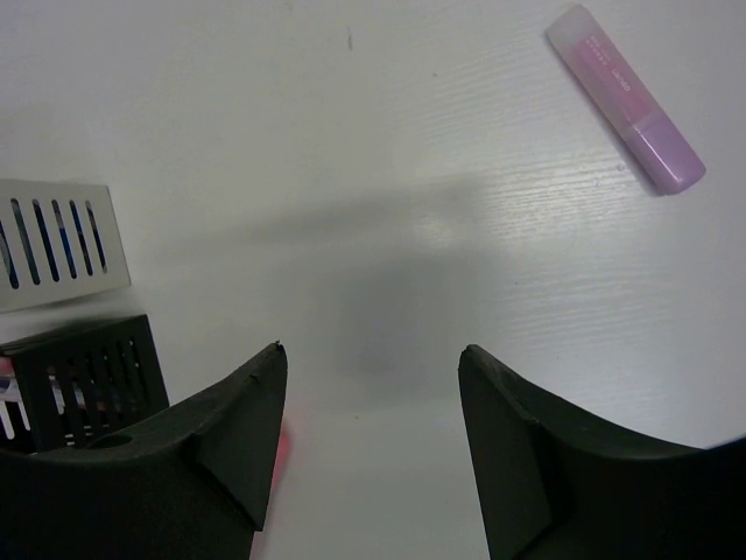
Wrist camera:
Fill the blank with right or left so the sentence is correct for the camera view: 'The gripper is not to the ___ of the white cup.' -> left
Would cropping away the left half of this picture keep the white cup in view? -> no
